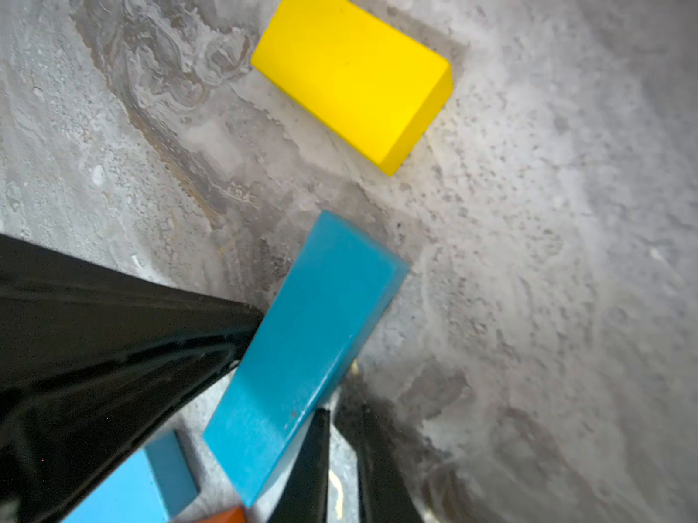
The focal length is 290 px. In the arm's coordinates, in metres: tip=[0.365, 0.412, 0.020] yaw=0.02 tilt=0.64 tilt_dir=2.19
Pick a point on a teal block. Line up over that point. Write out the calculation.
Teal block: pixel (285, 365)
Spot straight below the gripper: (353, 418)
Gap right in the image ≈ -0.014 m
Gap up in the image ≈ 0.020 m
Image right, in the arm's axes = (cos(yaw), sin(yaw)) = (cos(0.02), sin(0.02)) = (1.000, 0.020)
Image up, in the arm's axes = (-sin(yaw), cos(yaw)) = (-0.020, 1.000)
Move = gap right × image right + gap up × image up = -0.014 × (1.000, 0.020) + 0.020 × (-0.020, 1.000) = (-0.014, 0.020) m
Goal = tip + move = (0.365, 0.412) + (-0.014, 0.020) = (0.351, 0.432) m
Distance to move = √((-0.014)² + 0.020²) = 0.024 m
Lined up before the move (within 0.02 m)? 0.024 ≥ 0.02, so no
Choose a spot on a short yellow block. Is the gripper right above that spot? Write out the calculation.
Short yellow block: pixel (361, 75)
Spot straight below the gripper: (353, 418)
Gap right in the image ≈ 0.009 m
Gap up in the image ≈ 0.098 m
Image right, in the arm's axes = (cos(yaw), sin(yaw)) = (cos(0.02), sin(0.02)) = (1.000, 0.020)
Image up, in the arm's axes = (-sin(yaw), cos(yaw)) = (-0.020, 1.000)
Move = gap right × image right + gap up × image up = 0.009 × (1.000, 0.020) + 0.098 × (-0.020, 1.000) = (0.007, 0.098) m
Goal = tip + move = (0.365, 0.412) + (0.007, 0.098) = (0.372, 0.510) m
Distance to move = √(0.007² + 0.098²) = 0.098 m
Lined up (within 0.02 m)? 0.098 ≥ 0.02, so no
